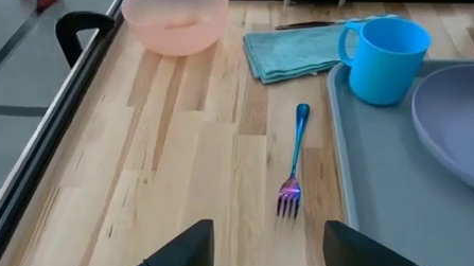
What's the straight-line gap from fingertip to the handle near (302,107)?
About 402 mm
